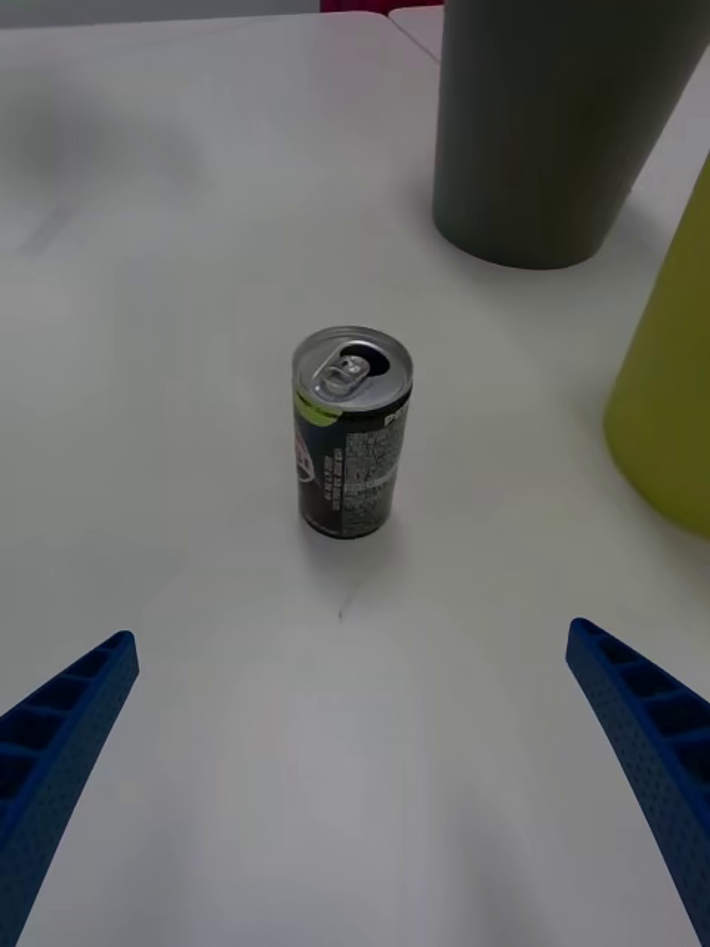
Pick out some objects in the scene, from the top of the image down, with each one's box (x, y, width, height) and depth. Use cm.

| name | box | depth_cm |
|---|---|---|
| yellow-green bin | [605, 155, 105, 381] | 30.9 |
| black soda can | [293, 326, 120, 213] | 24.3 |

